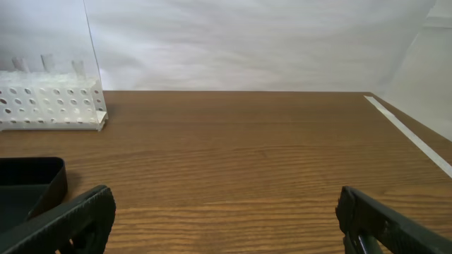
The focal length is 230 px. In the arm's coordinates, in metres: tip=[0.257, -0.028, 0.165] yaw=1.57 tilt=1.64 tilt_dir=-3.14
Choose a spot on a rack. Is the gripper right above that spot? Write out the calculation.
Rack: at (49, 104)
Spot straight below the gripper: below the picture
Gap right in the picture ≈ -0.322 m
Gap up in the picture ≈ 0.275 m
Picture right, in the arm's axes = (cos(yaw), sin(yaw)) = (cos(1.57), sin(1.57)) = (0.001, 1.000)
Picture up, in the arm's axes = (-sin(yaw), cos(yaw)) = (-1.000, 0.001)
Move = gap right × picture right + gap up × picture up = -0.322 × (0.001, 1.000) + 0.275 × (-1.000, 0.001) = (-0.275, -0.322) m
Goal = tip + move = (0.257, -0.028) + (-0.275, -0.322) = (-0.018, -0.350) m
Length of the move = √((-0.275)² + (-0.322)²) = 0.423 m
Lined up (within 0.02 m)? 0.423 ≥ 0.02, so no
